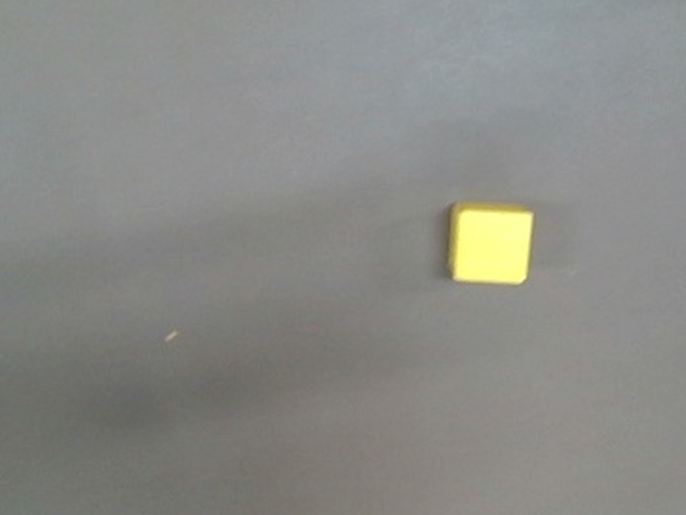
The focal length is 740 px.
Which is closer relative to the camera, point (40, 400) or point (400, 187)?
point (400, 187)

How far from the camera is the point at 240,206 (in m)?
0.557

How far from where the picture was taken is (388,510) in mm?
599

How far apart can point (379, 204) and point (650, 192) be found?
0.203 meters

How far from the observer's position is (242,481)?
60.1cm

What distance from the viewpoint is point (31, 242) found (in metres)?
0.572

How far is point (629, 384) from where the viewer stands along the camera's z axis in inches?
22.21

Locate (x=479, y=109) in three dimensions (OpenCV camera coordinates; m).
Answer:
(0.099, -0.106, 0.532)

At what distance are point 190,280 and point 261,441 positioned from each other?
0.141 m

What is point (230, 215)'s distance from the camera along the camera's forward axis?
1.833 ft

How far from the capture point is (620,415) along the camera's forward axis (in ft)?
1.869

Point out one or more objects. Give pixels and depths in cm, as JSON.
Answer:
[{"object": "yellow block", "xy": [491, 246], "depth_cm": 50.4}]

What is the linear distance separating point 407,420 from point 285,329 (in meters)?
0.121

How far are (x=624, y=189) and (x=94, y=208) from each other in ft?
1.288

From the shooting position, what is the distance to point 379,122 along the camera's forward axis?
0.539 m

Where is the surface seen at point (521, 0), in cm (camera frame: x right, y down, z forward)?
(12.5, -17.9, 51.5)

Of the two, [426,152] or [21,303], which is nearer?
[426,152]
